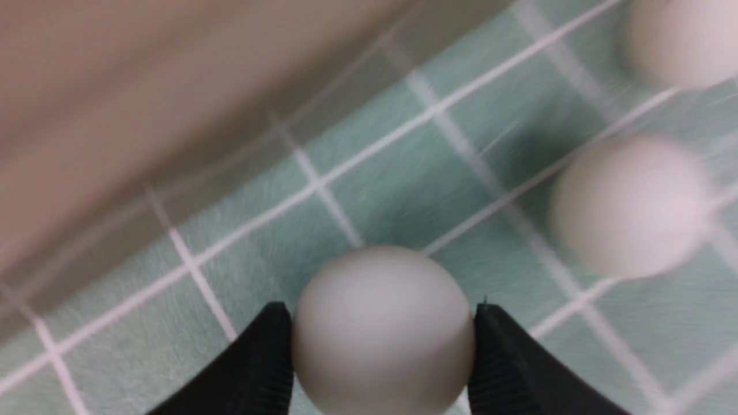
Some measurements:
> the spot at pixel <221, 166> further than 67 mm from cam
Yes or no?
yes
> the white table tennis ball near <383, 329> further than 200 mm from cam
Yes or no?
no
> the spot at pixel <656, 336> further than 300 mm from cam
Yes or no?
no
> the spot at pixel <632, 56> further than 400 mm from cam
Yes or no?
no
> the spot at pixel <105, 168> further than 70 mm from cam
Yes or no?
yes
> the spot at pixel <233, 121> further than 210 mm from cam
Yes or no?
no
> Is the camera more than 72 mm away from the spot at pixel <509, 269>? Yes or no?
yes
